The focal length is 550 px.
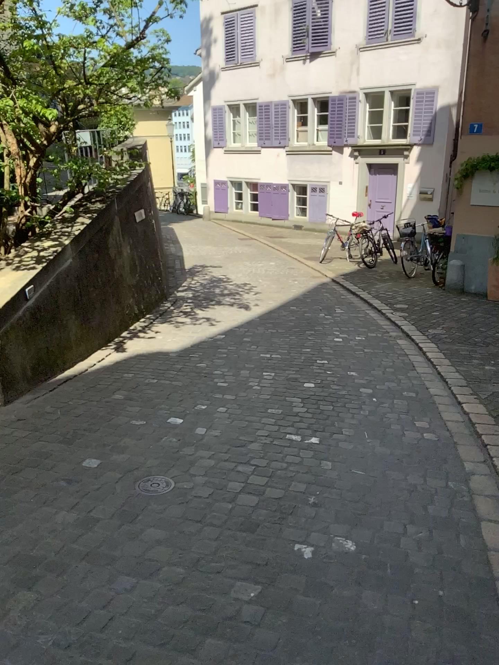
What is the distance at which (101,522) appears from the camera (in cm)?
238

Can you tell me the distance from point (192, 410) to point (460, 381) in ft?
7.55

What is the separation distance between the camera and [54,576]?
203cm

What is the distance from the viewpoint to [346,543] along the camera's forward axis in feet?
7.59

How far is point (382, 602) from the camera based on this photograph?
197 centimetres

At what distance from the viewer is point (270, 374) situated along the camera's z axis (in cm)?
462

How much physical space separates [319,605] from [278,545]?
37 cm

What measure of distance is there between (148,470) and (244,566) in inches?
35.9

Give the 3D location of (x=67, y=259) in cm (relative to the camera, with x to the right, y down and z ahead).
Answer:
(-151, -58, 455)

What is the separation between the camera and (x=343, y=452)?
3.22 m

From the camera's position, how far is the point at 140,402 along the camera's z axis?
3.84m

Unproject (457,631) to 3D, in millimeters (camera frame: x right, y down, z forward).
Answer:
(689, 1002, 1837)

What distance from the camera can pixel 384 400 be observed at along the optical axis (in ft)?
13.6

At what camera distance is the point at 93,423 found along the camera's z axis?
344 centimetres

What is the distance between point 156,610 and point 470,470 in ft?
6.34

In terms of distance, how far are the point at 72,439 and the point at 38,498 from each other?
667 mm

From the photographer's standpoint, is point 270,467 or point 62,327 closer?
point 270,467

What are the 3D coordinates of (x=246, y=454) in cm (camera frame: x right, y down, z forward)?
(-2, 70, 312)

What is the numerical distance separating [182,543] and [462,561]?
1138mm
